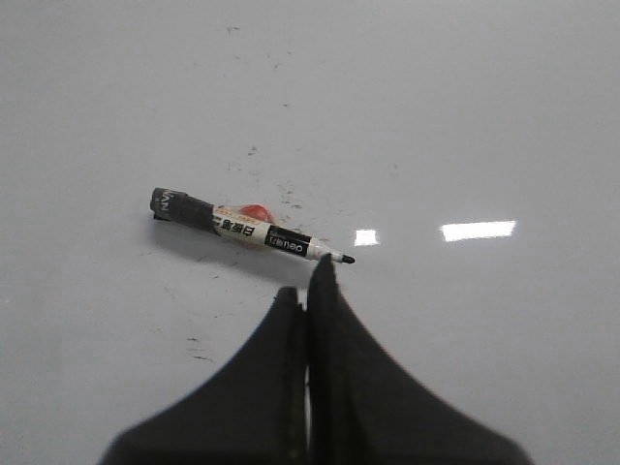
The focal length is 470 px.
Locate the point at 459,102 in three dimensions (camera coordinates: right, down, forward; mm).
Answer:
(107, -78, 342)

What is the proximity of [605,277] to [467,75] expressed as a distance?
0.551 feet

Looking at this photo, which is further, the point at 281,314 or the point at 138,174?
the point at 138,174

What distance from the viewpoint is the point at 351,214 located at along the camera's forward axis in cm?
33.2

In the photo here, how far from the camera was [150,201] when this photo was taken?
1.108 ft

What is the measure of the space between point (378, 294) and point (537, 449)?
138 mm

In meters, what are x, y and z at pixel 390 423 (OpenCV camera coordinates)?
(0.011, 0.029, 0.064)

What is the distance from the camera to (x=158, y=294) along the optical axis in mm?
328

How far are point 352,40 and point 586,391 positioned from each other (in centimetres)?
28.7

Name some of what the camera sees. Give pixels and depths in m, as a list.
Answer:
- black-and-white marker (247, 232): 0.306 m

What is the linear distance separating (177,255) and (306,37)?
0.602 ft

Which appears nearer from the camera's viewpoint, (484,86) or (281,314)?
(281,314)

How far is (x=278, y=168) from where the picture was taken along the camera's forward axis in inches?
13.33

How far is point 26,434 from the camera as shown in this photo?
1.037 feet

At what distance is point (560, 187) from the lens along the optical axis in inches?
13.13

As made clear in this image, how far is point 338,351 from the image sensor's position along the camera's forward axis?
0.087 m

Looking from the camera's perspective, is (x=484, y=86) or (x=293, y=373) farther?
(x=484, y=86)

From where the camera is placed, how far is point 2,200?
342mm
